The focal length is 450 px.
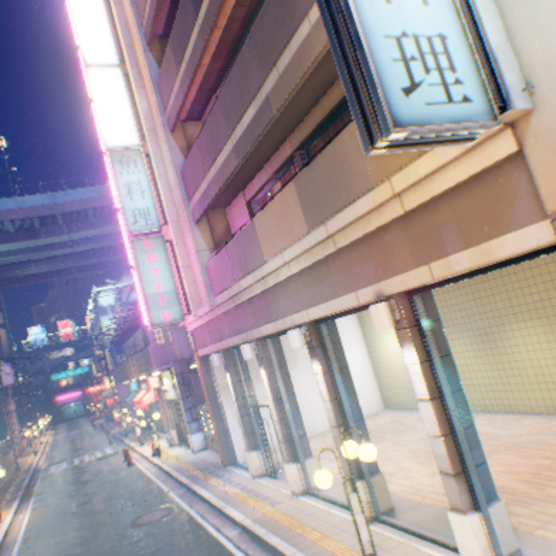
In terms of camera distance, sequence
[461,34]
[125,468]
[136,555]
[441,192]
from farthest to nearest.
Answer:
[125,468] > [136,555] > [441,192] > [461,34]

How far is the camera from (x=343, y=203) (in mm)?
7667

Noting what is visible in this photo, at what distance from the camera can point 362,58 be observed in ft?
13.6

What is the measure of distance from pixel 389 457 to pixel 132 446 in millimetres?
20415

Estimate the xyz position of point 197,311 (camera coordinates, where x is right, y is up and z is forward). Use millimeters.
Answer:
(-2856, -1193, 15615)

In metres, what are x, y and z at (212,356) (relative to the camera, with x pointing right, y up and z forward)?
(-2.22, -2.61, 14.67)

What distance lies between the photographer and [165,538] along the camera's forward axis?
451 inches

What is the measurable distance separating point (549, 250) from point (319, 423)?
1487 centimetres

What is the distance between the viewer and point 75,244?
2291 inches

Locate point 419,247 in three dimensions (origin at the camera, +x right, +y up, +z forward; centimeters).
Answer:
(197, 41, 673)

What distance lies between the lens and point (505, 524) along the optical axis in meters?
7.08

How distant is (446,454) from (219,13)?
1000cm

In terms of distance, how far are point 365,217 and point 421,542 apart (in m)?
5.70

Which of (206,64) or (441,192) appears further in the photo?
(206,64)

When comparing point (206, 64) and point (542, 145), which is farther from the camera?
point (206, 64)

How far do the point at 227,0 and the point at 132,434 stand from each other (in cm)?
3153

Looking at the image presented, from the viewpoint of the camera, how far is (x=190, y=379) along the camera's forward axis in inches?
843

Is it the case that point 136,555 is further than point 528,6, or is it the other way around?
point 136,555

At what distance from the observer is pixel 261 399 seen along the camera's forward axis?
707 inches

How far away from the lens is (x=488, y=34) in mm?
5018

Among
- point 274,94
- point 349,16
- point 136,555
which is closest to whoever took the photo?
point 349,16

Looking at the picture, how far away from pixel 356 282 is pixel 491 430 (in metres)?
8.31

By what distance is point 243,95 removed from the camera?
393 inches
